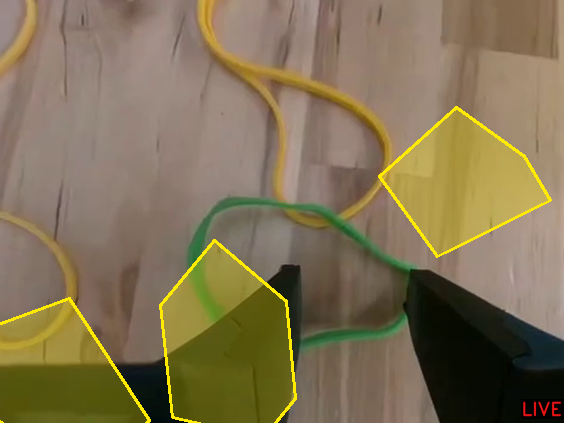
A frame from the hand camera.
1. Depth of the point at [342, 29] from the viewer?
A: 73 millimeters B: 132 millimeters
B
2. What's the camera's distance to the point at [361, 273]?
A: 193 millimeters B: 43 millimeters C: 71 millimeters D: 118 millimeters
D
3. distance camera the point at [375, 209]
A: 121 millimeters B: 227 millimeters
A
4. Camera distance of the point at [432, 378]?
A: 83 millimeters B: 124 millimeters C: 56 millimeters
A
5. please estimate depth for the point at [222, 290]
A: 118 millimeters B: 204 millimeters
A
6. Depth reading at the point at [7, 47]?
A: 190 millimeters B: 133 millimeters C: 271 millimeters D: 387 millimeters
B
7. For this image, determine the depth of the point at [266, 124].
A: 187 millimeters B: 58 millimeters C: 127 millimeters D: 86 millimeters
C
